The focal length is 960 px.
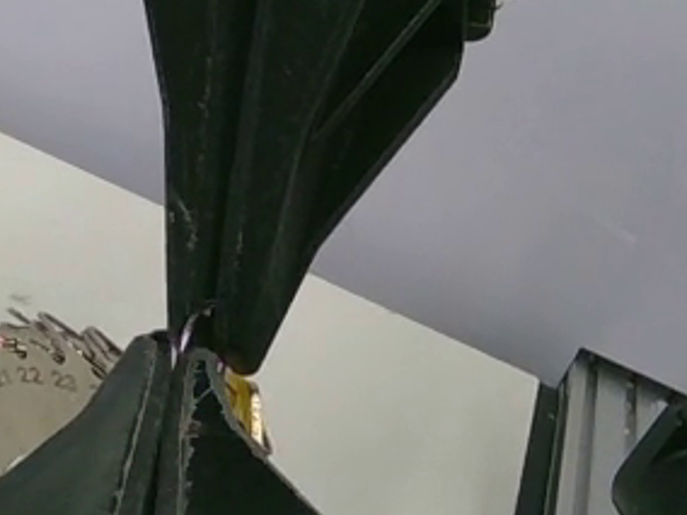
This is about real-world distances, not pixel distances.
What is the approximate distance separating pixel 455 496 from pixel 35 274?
0.955ft

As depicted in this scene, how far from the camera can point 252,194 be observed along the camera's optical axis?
5.81 inches

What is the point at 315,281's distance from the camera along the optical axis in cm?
71.0

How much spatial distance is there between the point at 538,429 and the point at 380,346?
0.376ft

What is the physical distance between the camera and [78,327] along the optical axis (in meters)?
0.562

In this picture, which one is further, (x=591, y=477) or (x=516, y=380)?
(x=516, y=380)

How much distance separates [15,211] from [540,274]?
0.384m

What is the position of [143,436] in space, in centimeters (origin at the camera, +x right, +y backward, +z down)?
(-2.2, -10.1, 1.9)

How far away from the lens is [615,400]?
718 mm

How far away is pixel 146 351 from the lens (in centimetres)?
13.5

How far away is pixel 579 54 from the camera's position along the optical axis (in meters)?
0.660

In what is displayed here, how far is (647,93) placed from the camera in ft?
2.166

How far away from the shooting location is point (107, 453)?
0.095 m

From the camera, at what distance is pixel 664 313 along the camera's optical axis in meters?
0.716

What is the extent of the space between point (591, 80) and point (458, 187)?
11.7 centimetres

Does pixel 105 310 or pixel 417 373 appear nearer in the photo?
pixel 105 310

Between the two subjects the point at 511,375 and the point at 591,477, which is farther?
the point at 511,375

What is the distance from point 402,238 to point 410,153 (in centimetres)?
6.7

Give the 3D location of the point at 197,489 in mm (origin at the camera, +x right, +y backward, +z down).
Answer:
(-14, -87, 21)

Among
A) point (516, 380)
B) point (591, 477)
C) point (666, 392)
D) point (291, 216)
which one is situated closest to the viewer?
point (291, 216)

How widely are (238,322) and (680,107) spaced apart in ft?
1.865

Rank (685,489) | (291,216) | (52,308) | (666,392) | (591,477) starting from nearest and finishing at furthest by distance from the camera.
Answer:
1. (291,216)
2. (685,489)
3. (52,308)
4. (591,477)
5. (666,392)

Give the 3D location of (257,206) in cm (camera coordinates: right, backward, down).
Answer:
(-1.4, -14.8, -0.8)
